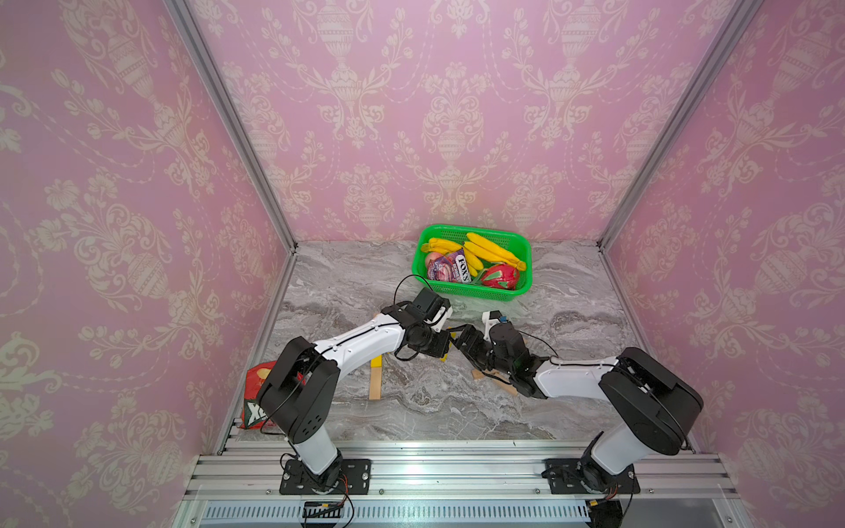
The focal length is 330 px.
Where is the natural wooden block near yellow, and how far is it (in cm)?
(375, 393), 87.3 cm
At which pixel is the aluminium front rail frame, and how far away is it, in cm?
(502, 482), 74.9 cm
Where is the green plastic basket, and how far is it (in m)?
(519, 243), 1.133 m
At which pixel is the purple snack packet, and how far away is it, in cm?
(453, 266), 106.2 cm
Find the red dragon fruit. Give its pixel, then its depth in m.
(500, 276), 1.017 m
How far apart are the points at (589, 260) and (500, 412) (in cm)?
65.8
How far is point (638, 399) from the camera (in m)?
0.464
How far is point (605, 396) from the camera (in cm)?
49.1
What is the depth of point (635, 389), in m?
0.472
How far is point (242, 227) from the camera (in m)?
0.965
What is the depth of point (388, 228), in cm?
120.5
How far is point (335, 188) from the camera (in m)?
1.077
